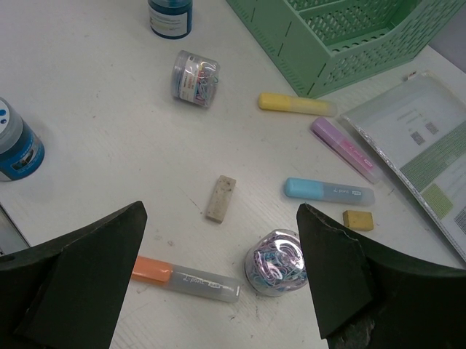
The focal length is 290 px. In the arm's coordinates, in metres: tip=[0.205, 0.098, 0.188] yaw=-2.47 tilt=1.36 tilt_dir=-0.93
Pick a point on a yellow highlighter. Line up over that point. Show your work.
Yellow highlighter: pixel (269, 101)
Spot straight below the gripper: (199, 267)
Error right in the image ≈ 0.081 m
Error up in the image ≈ 0.222 m
Image right, in the arm's axes = (cos(yaw), sin(yaw)) = (cos(-2.47), sin(-2.47)) = (-0.783, -0.622)
Image up, in the arm's axes = (-sin(yaw), cos(yaw)) = (0.622, -0.783)
Move = error right × image right + error up × image up = 0.081 × (-0.783, -0.622) + 0.222 × (0.622, -0.783) = (0.075, -0.224) m
Goal = tip + move = (0.205, 0.098) + (0.075, -0.224) = (0.280, -0.126) m
Length of the move = √(0.075² + (-0.224)²) = 0.236 m
Lined up already (within 0.02 m)? 0.236 ≥ 0.02, so no
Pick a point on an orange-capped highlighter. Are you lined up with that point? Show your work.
Orange-capped highlighter: pixel (175, 278)
Spot straight below the gripper: (199, 267)
Error right in the image ≈ -0.024 m
Error up in the image ≈ -0.014 m
Image right, in the arm's axes = (cos(yaw), sin(yaw)) = (cos(-2.47), sin(-2.47)) = (-0.783, -0.622)
Image up, in the arm's axes = (-sin(yaw), cos(yaw)) = (0.622, -0.783)
Move = error right × image right + error up × image up = -0.024 × (-0.783, -0.622) + (-0.014) × (0.622, -0.783) = (0.010, 0.026) m
Goal = tip + move = (0.205, 0.098) + (0.010, 0.026) = (0.215, 0.124) m
Length of the move = √(0.010² + 0.026²) = 0.028 m
Lined up (within 0.02 m)? 0.028 ≥ 0.02, so no
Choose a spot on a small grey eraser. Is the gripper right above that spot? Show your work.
Small grey eraser: pixel (219, 203)
Spot straight below the gripper: (199, 267)
Error right in the image ≈ 0.018 m
Error up in the image ≈ 0.070 m
Image right, in the arm's axes = (cos(yaw), sin(yaw)) = (cos(-2.47), sin(-2.47)) = (-0.783, -0.622)
Image up, in the arm's axes = (-sin(yaw), cos(yaw)) = (0.622, -0.783)
Move = error right × image right + error up × image up = 0.018 × (-0.783, -0.622) + 0.070 × (0.622, -0.783) = (0.029, -0.066) m
Goal = tip + move = (0.205, 0.098) + (0.029, -0.066) = (0.234, 0.032) m
Length of the move = √(0.029² + (-0.066)²) = 0.072 m
Lined up (within 0.02 m)? 0.072 ≥ 0.02, so no
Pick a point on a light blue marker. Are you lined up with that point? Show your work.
Light blue marker: pixel (309, 189)
Spot straight below the gripper: (199, 267)
Error right in the image ≈ 0.125 m
Error up in the image ≈ 0.093 m
Image right, in the arm's axes = (cos(yaw), sin(yaw)) = (cos(-2.47), sin(-2.47)) = (-0.783, -0.622)
Image up, in the arm's axes = (-sin(yaw), cos(yaw)) = (0.622, -0.783)
Move = error right × image right + error up × image up = 0.125 × (-0.783, -0.622) + 0.093 × (0.622, -0.783) = (-0.040, -0.151) m
Goal = tip + move = (0.205, 0.098) + (-0.040, -0.151) = (0.165, -0.053) m
Length of the move = √((-0.040)² + (-0.151)²) = 0.156 m
Lined up (within 0.02 m)? 0.156 ≥ 0.02, so no
